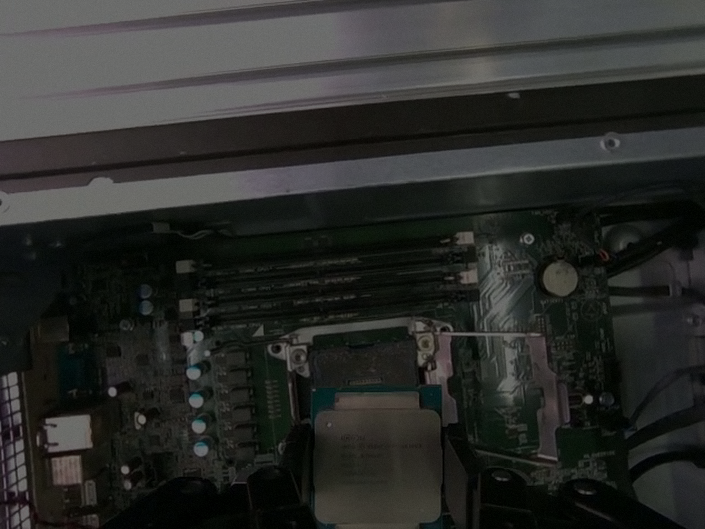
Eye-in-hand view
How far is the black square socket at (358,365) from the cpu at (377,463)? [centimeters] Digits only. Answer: 9.7
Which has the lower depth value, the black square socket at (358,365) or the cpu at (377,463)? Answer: cpu
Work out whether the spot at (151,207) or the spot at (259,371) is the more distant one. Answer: spot at (259,371)
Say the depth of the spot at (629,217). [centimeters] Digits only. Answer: 26.7
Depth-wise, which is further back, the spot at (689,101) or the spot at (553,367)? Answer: spot at (553,367)
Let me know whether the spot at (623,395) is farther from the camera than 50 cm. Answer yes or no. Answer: no
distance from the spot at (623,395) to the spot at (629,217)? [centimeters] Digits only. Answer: 10.8
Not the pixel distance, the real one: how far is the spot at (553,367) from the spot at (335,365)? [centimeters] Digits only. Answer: 12.3
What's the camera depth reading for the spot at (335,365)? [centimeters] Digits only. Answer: 24.3
